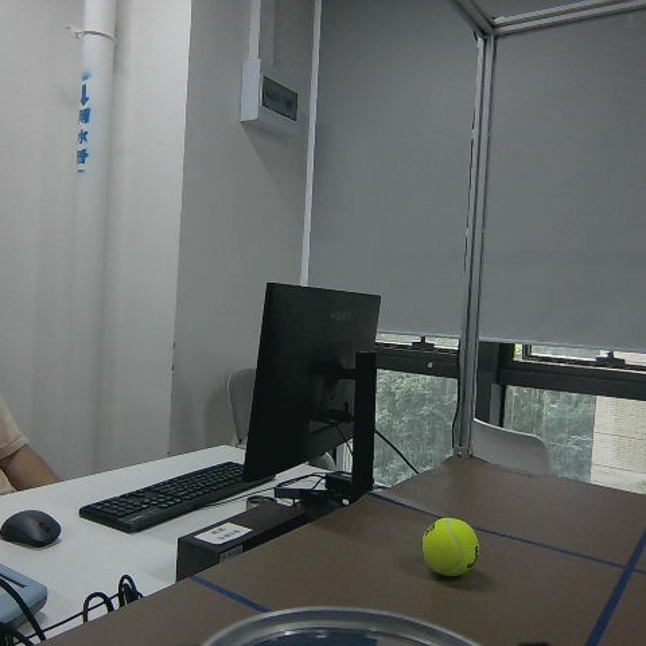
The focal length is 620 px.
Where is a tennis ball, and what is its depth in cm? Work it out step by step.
Pixel: (451, 544)
Opposite edges: (423, 547), (478, 547)
Span in pixels = 478 - 423 = 55 px
True span ≈ 6.6 cm
Distance from the camera = focal length × true span / span in pixels = 620 × 6.6 / 55 = 74.4 cm
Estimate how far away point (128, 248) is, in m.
2.311
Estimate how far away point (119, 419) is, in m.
2.316
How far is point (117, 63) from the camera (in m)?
2.352
